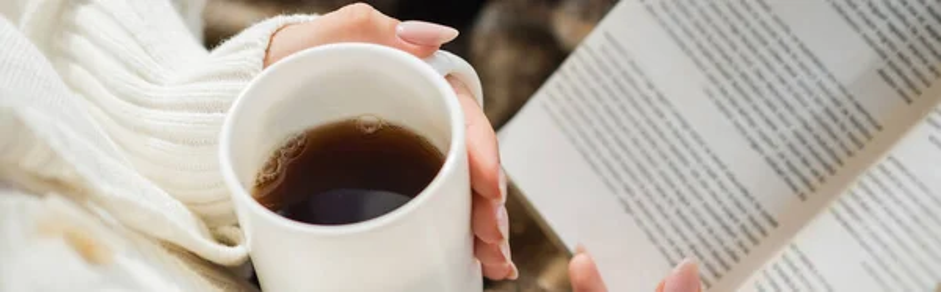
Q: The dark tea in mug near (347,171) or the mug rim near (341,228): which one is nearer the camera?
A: The mug rim.
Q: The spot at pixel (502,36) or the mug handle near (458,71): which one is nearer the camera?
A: The mug handle near (458,71).
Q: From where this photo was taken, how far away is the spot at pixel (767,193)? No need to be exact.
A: 65 cm.
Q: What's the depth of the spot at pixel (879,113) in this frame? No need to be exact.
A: 63 cm.
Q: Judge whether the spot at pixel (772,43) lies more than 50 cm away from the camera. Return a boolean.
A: True
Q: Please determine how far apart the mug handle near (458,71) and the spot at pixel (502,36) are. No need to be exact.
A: 17 cm.
